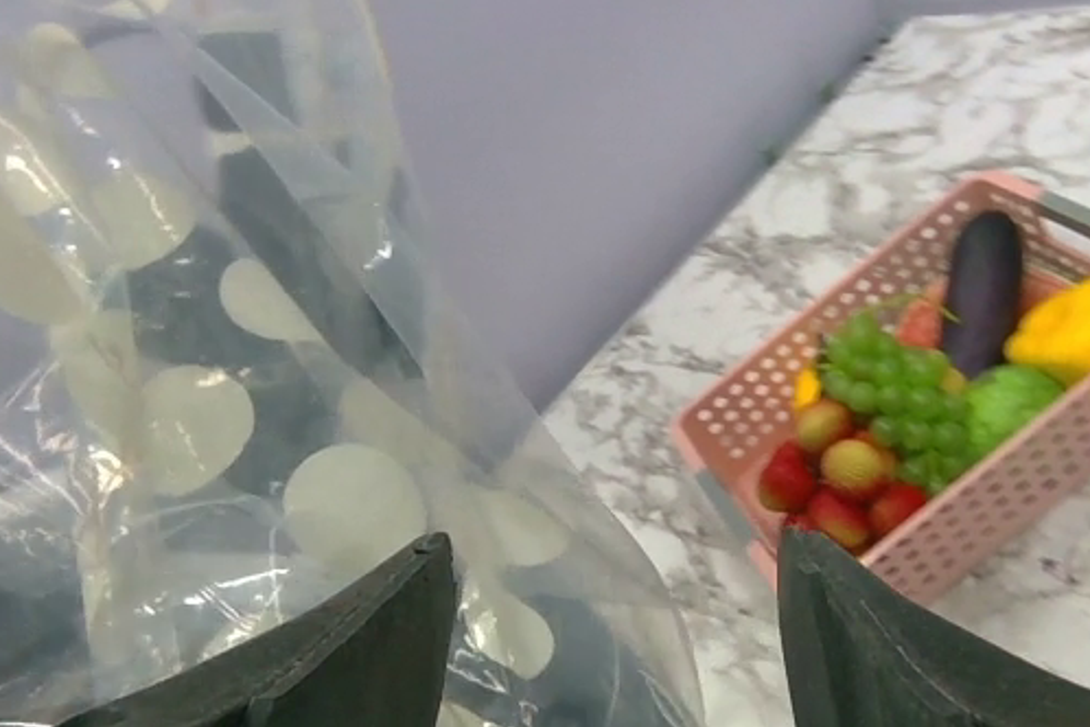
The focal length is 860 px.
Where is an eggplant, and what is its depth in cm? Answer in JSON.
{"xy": [983, 270], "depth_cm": 55.9}
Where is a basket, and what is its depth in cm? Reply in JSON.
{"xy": [725, 434], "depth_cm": 64.8}
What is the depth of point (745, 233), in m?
0.880
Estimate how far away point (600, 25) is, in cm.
83.7
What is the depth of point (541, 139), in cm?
84.6
